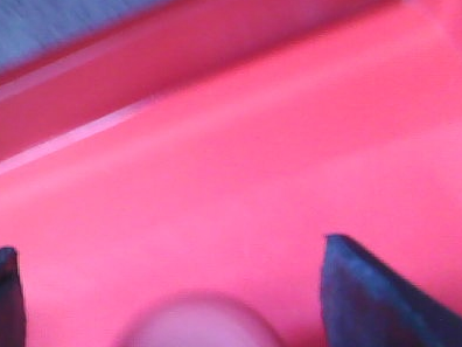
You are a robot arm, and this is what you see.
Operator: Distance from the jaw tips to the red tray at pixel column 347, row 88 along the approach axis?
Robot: 108 millimetres more.
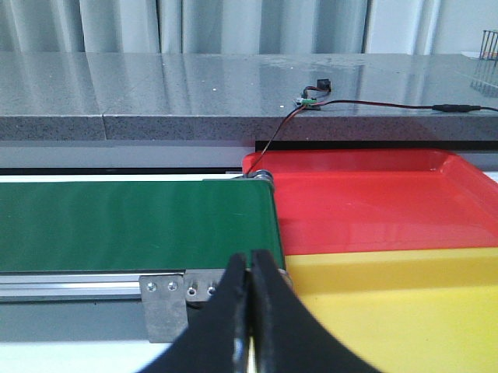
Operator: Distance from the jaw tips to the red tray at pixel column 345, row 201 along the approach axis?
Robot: 378 millimetres more.
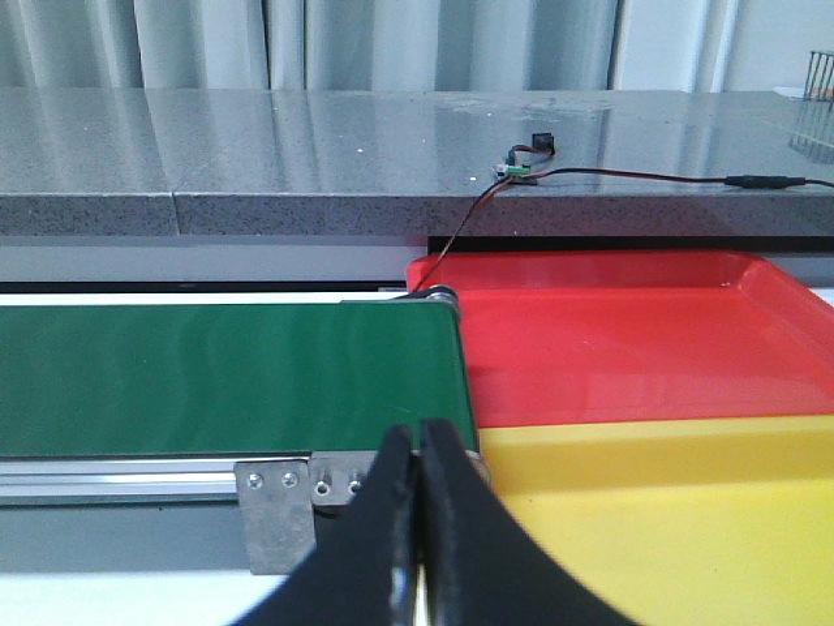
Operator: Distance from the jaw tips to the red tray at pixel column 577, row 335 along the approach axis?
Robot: 383 millimetres more.
